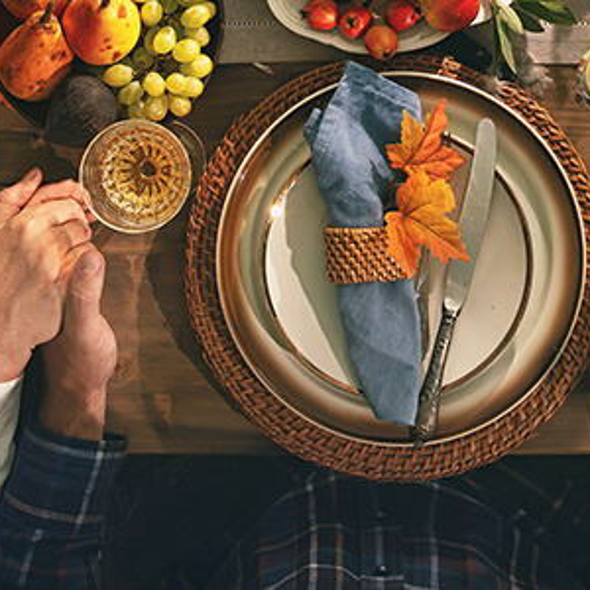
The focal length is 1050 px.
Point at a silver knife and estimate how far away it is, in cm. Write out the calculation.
Position in the image: (459, 272)
Opposite edges: (419, 441), (494, 120)
Span in the image = √((494 - 419)² + (441 - 120)²) = 330 px
True span ≈ 24.7 cm
Distance = focal length · true span / span in the image = 1050 · 24.7 / 330 = 78.6 cm
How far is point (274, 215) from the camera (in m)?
0.813
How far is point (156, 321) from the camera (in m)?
0.842
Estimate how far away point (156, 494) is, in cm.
97.2
